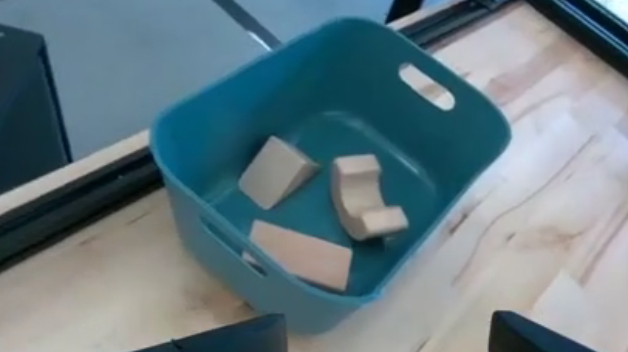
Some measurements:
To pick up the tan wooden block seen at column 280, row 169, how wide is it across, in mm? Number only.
33
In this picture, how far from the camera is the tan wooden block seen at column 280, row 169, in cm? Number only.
32.9
